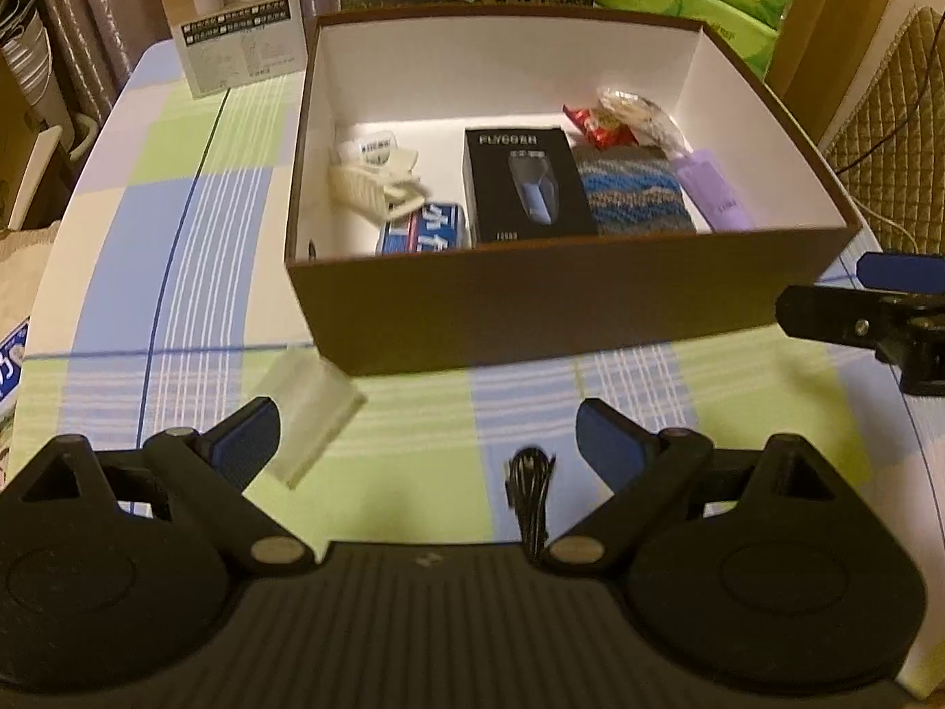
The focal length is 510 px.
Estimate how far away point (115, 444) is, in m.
0.280
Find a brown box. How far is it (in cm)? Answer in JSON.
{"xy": [567, 297], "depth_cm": 25.7}
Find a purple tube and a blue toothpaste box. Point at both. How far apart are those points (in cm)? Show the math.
Purple tube: at (717, 188), depth ~ 37.3 cm
Blue toothpaste box: at (423, 236), depth ~ 33.4 cm
Offset in the image plane ~ 24.9 cm
Depth offset = 37.3 - 33.4 = 3.9 cm
Total distance = sqrt(offset in the image plane**2 + depth offset**2) = sqrt(24.9**2 + 3.9**2) = 25.2 cm
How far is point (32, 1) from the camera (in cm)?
88.0
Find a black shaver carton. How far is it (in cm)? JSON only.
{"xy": [525, 188], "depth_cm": 33.9}
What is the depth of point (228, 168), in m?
0.419
